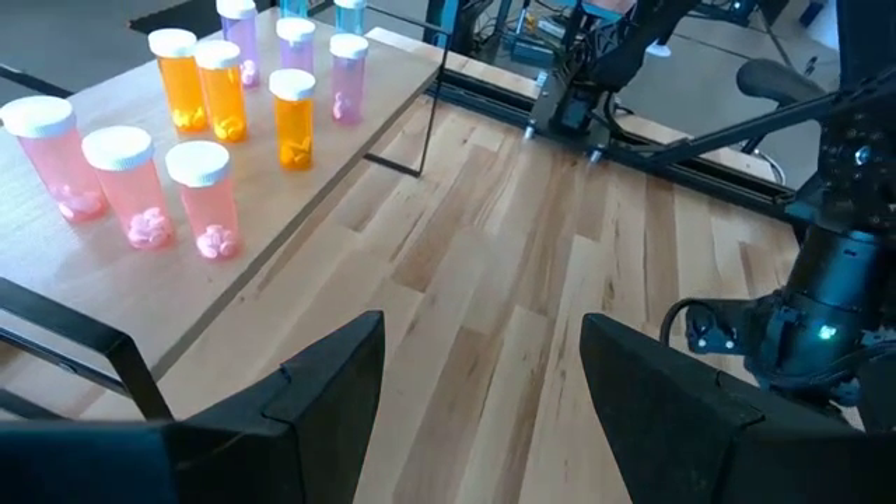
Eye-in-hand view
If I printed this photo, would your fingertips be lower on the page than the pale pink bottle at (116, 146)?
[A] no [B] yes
B
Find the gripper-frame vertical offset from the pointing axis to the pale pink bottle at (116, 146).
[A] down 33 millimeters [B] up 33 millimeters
B
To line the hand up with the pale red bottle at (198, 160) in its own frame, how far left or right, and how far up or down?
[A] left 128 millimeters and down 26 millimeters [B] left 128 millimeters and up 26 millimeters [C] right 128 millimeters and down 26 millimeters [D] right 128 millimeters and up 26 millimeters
B
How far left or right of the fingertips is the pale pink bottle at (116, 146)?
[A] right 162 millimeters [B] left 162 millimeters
B
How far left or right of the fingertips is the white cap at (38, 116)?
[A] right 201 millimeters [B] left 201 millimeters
B
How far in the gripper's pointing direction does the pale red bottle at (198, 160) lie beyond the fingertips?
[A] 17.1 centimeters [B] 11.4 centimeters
B
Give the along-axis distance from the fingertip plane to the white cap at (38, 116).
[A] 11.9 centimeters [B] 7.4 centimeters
A
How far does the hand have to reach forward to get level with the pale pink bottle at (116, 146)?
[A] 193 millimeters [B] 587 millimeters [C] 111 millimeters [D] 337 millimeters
C
